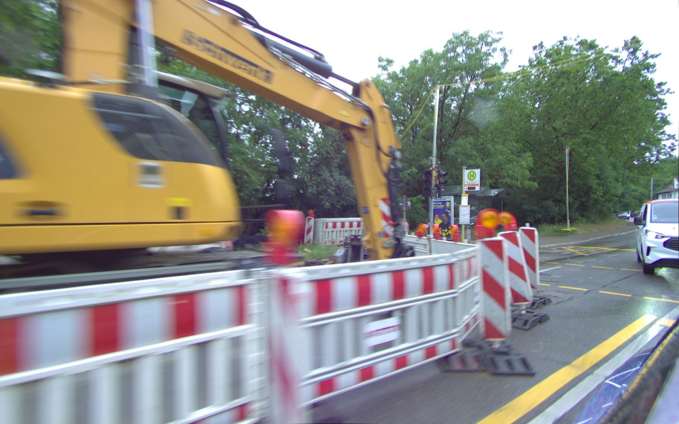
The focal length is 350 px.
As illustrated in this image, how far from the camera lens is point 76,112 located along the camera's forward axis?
2.44 m

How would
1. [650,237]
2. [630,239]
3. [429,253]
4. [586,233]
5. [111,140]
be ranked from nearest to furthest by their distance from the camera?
[111,140] → [429,253] → [650,237] → [630,239] → [586,233]

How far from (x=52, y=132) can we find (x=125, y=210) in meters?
0.67

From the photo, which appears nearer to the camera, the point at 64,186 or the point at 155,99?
the point at 64,186

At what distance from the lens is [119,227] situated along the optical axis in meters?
2.56

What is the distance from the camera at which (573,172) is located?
32.1 metres

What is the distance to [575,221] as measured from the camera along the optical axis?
29434 mm

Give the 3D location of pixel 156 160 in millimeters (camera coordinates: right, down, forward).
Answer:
(-1490, -383, 2931)

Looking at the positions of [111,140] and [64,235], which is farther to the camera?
[111,140]

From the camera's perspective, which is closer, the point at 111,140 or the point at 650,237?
the point at 111,140

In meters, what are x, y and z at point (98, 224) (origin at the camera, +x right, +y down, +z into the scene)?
(-1.68, 0.11, 2.50)

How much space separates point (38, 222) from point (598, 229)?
33715 mm

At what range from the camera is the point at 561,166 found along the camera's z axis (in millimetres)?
30019

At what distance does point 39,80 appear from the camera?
2381 mm

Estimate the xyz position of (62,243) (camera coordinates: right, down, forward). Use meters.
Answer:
(-1.85, 0.23, 2.38)

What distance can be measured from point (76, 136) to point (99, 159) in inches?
7.8

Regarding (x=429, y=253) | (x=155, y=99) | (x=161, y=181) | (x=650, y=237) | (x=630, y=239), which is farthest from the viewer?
(x=630, y=239)

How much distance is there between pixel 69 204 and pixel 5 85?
81 centimetres

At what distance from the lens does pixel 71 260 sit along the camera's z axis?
9.00 ft

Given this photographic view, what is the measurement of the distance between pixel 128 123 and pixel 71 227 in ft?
2.74

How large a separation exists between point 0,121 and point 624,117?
31113mm

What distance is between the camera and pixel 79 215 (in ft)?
8.04

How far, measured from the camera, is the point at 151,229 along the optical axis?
268cm
